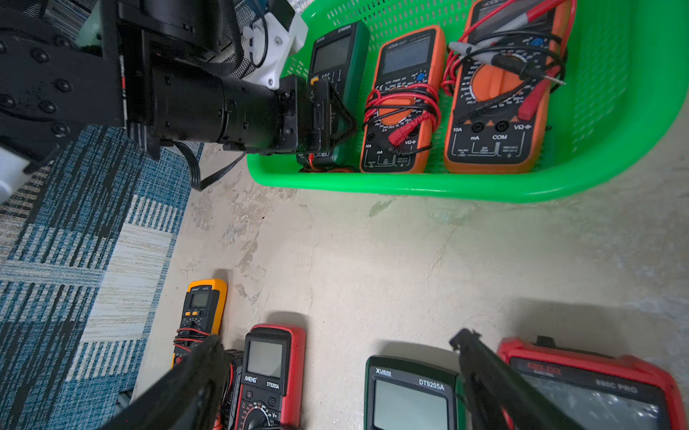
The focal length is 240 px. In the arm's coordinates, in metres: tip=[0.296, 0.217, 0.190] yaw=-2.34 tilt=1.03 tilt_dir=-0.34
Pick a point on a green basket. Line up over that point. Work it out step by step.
Green basket: at (613, 81)
Where the gripper would land: (446, 341)
Error right in the picture ≈ 0.149 m
Error up in the picture ≈ 0.154 m
Picture right, in the arm's axes = (cos(yaw), sin(yaw)) = (cos(-2.34), sin(-2.34)) = (-0.696, -0.718)
Picture up, in the arm's axes = (-sin(yaw), cos(yaw)) = (0.718, -0.696)
Move = error right × picture right + error up × picture up = 0.149 × (-0.696, -0.718) + 0.154 × (0.718, -0.696) = (0.007, -0.214) m
Goal = tip + move = (0.296, 0.217) + (0.007, -0.214) = (0.303, 0.003) m
Distance to move = √(0.007² + (-0.214)²) = 0.214 m
Already lined up (within 0.02 m)? 0.214 ≥ 0.02, so no
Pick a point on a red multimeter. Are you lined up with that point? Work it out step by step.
Red multimeter: at (273, 344)
Where the gripper would land: (446, 341)
Error right in the picture ≈ -0.199 m
Error up in the picture ≈ -0.007 m
Picture right, in the arm's axes = (cos(yaw), sin(yaw)) = (cos(-2.34), sin(-2.34)) = (-0.696, -0.718)
Picture up, in the arm's axes = (-sin(yaw), cos(yaw)) = (0.718, -0.696)
Move = error right × picture right + error up × picture up = -0.199 × (-0.696, -0.718) + (-0.007) × (0.718, -0.696) = (0.133, 0.148) m
Goal = tip + move = (0.296, 0.217) + (0.133, 0.148) = (0.429, 0.365) m
Distance to move = √(0.133² + 0.148²) = 0.199 m
Lined up (within 0.02 m)? 0.199 ≥ 0.02, so no
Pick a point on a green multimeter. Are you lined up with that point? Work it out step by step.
Green multimeter: at (341, 49)
Where the gripper would land: (446, 341)
Error right in the picture ≈ -0.065 m
Error up in the picture ≈ 0.342 m
Picture right, in the arm's axes = (cos(yaw), sin(yaw)) = (cos(-2.34), sin(-2.34)) = (-0.696, -0.718)
Picture up, in the arm's axes = (-sin(yaw), cos(yaw)) = (0.718, -0.696)
Move = error right × picture right + error up × picture up = -0.065 × (-0.696, -0.718) + 0.342 × (0.718, -0.696) = (0.291, -0.191) m
Goal = tip + move = (0.296, 0.217) + (0.291, -0.191) = (0.587, 0.026) m
Distance to move = √(0.291² + (-0.191)²) = 0.348 m
Lined up (within 0.02 m)? 0.348 ≥ 0.02, so no
